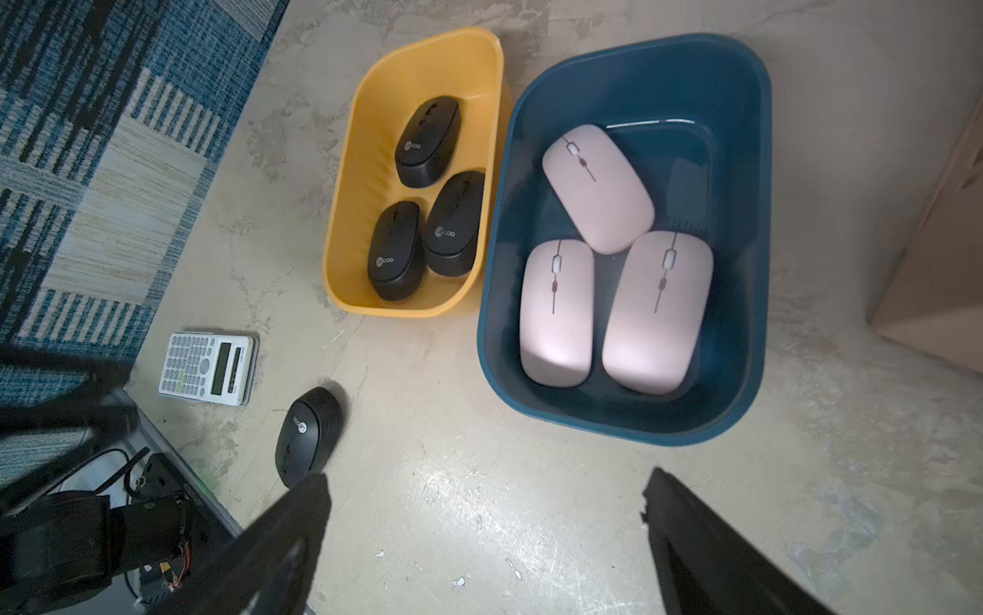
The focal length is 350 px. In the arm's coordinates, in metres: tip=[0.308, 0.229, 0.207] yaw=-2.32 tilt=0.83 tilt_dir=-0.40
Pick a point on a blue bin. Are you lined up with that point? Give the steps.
Blue bin: at (677, 95)
Spot straight below the gripper: (573, 450)
Error right in the image: about 0.100 m
Error up in the image: about 0.242 m
Image right, in the arm's axes = (cos(yaw), sin(yaw)) = (cos(-2.32), sin(-2.32)) = (-0.681, -0.732)
Image up, in the arm's axes = (-sin(yaw), cos(yaw)) = (0.732, -0.681)
Move = error right * image right + error up * image up = 0.100 * (-0.681, -0.732) + 0.242 * (0.732, -0.681) = (0.109, -0.238) m
Target = tip + move = (0.308, 0.229) + (0.109, -0.238) = (0.417, -0.009) m
Length of the move = sqrt(0.109^2 + (-0.238)^2) = 0.262 m
Lined up (within 0.02 m)? 0.262 >= 0.02, so no
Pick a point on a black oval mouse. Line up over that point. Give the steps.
Black oval mouse: at (425, 148)
Spot straight below the gripper: (573, 450)
Error right in the image: about -0.121 m
Error up in the image: about 0.261 m
Image right, in the arm's axes = (cos(yaw), sin(yaw)) = (cos(-2.32), sin(-2.32)) = (-0.681, -0.732)
Image up, in the arm's axes = (-sin(yaw), cos(yaw)) = (0.732, -0.681)
Move = error right * image right + error up * image up = -0.121 * (-0.681, -0.732) + 0.261 * (0.732, -0.681) = (0.273, -0.089) m
Target = tip + move = (0.308, 0.229) + (0.273, -0.089) = (0.581, 0.140) m
Length of the move = sqrt(0.273^2 + (-0.089)^2) = 0.287 m
Lined up already (within 0.02 m)? 0.287 >= 0.02, so no
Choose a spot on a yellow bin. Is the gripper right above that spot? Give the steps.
Yellow bin: at (455, 62)
Spot straight below the gripper: (573, 450)
Error right in the image: about -0.081 m
Error up in the image: about 0.326 m
Image right, in the arm's axes = (cos(yaw), sin(yaw)) = (cos(-2.32), sin(-2.32)) = (-0.681, -0.732)
Image up, in the arm's axes = (-sin(yaw), cos(yaw)) = (0.732, -0.681)
Move = error right * image right + error up * image up = -0.081 * (-0.681, -0.732) + 0.326 * (0.732, -0.681) = (0.294, -0.163) m
Target = tip + move = (0.308, 0.229) + (0.294, -0.163) = (0.602, 0.066) m
Length of the move = sqrt(0.294^2 + (-0.163)^2) = 0.336 m
Lined up (within 0.02 m)? 0.336 >= 0.02, so no
